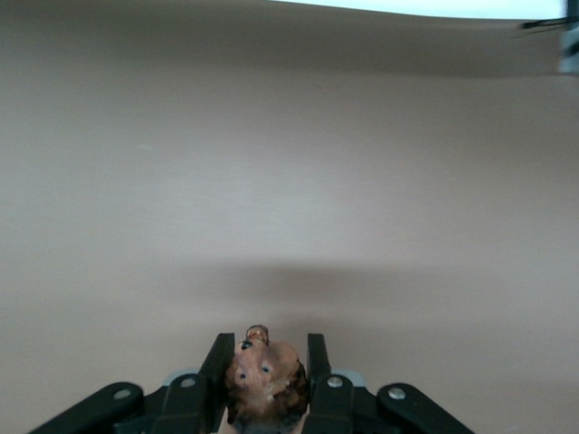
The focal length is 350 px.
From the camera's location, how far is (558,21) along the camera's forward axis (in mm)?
301

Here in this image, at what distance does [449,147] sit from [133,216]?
0.896ft

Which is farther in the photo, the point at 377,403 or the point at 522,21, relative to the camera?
the point at 522,21

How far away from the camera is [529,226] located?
295 millimetres

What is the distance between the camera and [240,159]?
29.8 cm

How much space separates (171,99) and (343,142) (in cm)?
15.0

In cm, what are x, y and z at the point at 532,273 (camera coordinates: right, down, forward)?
(20.5, 4.8, 29.2)

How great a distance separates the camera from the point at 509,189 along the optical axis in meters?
0.296

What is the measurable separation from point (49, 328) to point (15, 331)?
29 millimetres

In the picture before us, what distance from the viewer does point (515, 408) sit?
0.942 feet

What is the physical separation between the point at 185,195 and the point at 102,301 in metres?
0.112

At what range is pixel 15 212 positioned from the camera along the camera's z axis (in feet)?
0.972

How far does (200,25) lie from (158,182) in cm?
14.0

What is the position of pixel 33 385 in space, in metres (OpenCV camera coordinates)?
(-0.211, 0.139, 0.289)

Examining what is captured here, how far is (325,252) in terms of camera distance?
0.294 metres

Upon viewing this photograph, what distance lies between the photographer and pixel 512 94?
300 millimetres

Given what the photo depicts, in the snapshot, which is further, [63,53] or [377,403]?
[63,53]

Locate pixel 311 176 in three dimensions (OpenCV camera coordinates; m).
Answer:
(0.018, -0.034, 0.297)

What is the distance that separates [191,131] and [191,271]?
0.117 meters

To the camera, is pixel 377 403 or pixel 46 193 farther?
pixel 46 193

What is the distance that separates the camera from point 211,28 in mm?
304
